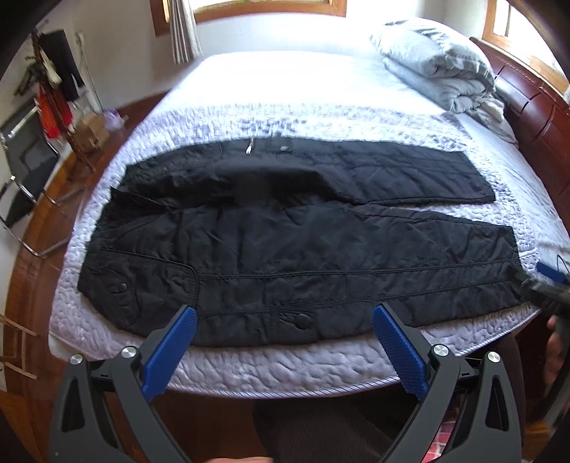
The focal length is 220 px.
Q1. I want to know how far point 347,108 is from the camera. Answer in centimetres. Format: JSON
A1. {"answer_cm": 61.0}

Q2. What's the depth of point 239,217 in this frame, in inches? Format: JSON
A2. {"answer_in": 13.7}

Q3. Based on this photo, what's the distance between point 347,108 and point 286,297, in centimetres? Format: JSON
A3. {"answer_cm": 64.4}

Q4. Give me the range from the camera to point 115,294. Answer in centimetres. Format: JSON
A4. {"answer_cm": 27.1}

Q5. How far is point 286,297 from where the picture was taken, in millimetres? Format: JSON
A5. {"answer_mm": 282}

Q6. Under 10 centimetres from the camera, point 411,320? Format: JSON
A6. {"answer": false}

